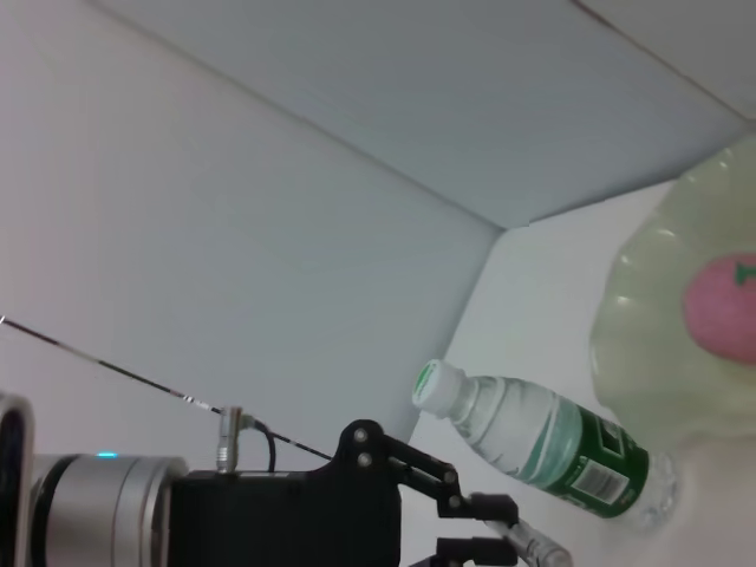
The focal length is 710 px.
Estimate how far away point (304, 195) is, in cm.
86.5
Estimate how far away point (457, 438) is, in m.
0.767
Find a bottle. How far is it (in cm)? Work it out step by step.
Position in the image: (536, 436)
Edge pixels: (418, 377), (674, 505)
Span in pixels = √((674 − 418)² + (505 − 377)²) = 286 px
Physical span ≈ 18.1 cm
Distance from the camera = focal length × physical span ÷ span in pixels = 710 × 18.1 ÷ 286 = 44.9 cm
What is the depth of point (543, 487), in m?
0.443
